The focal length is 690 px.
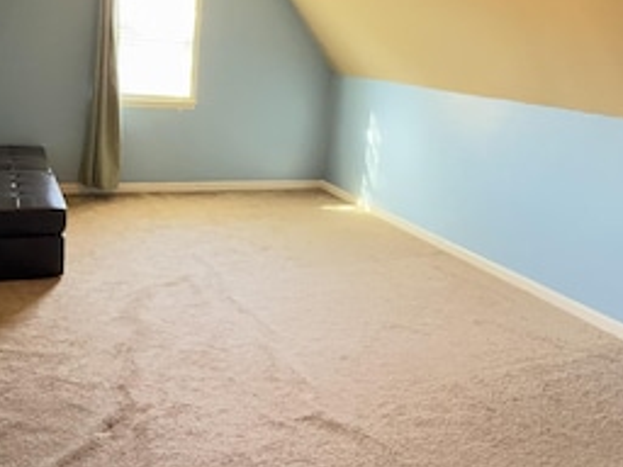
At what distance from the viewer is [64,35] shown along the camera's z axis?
5.23 m

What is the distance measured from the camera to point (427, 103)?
16.9ft

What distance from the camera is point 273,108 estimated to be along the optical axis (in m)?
6.20

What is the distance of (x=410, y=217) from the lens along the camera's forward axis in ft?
17.7

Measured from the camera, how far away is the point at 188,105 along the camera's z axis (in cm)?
585

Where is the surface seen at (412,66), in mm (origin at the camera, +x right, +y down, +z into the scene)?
(745, -1246, 5056)

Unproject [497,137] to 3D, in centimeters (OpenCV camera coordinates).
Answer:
(120, -64, 451)

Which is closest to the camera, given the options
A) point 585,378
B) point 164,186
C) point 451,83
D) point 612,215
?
point 585,378

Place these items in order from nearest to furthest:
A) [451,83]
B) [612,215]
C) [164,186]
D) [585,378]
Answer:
[585,378]
[612,215]
[451,83]
[164,186]

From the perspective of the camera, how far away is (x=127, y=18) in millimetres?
5501

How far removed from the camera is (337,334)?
339 centimetres

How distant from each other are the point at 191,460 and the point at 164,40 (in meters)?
4.24

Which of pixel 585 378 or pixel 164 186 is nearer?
pixel 585 378

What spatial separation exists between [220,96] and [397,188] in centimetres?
177

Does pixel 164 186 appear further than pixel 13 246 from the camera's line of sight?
Yes

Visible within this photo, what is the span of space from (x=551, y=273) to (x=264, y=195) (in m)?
2.74

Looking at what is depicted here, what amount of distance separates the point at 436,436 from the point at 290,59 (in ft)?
14.1

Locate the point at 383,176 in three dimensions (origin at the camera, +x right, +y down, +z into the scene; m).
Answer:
(0.58, -0.49, 5.71)

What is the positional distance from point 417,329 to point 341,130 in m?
3.12

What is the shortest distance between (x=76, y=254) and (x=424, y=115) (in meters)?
2.68

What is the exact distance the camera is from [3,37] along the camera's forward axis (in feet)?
16.5

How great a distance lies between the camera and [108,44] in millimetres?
5244
